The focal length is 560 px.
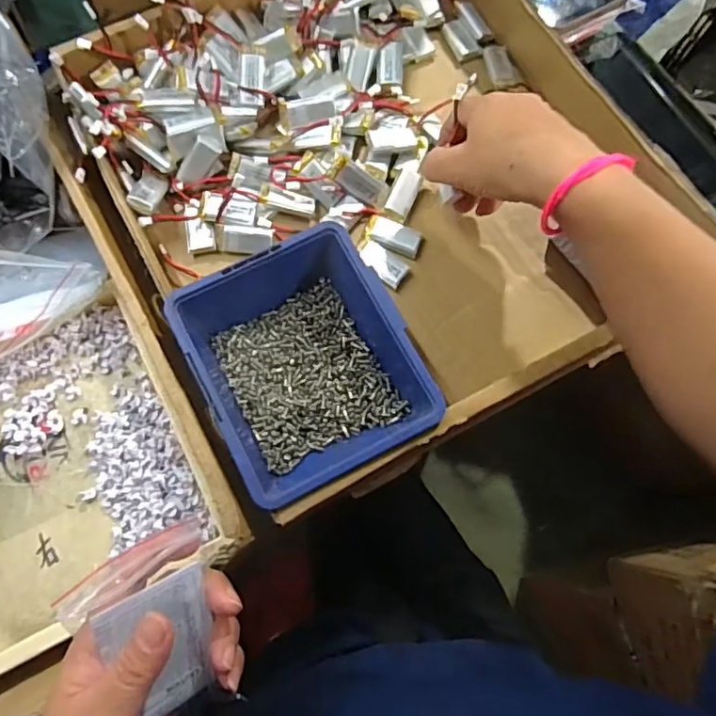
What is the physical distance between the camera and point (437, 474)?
1.113m

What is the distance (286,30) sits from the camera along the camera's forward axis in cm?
40.6

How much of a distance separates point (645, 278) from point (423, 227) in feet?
0.572

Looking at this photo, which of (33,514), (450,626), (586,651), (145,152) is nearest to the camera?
(33,514)

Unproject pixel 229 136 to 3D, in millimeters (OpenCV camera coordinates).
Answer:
(-97, -166, 406)

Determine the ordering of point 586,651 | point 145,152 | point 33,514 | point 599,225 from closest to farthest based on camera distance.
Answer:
point 599,225 → point 33,514 → point 145,152 → point 586,651

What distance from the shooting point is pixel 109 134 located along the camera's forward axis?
36.1 centimetres

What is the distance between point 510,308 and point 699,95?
969mm

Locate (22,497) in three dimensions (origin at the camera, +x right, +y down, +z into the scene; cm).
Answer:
(-21.5, 8.9, 33.8)

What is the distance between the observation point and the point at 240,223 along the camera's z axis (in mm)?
394

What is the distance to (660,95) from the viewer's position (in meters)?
0.480

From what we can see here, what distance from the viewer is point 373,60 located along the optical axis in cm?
44.0

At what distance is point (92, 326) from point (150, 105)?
0.161 m

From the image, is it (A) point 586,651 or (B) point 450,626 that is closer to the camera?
(B) point 450,626

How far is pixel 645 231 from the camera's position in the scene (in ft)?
0.923

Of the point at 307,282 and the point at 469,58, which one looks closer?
the point at 307,282

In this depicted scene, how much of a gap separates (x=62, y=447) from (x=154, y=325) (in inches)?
4.07

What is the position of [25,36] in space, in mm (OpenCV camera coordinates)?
(-273, -265, 426)

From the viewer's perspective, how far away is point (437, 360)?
0.389 metres

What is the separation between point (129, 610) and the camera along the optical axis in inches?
9.66

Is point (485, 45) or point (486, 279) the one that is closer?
point (486, 279)

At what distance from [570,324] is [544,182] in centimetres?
13.1

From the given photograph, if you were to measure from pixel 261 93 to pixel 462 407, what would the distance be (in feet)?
0.919
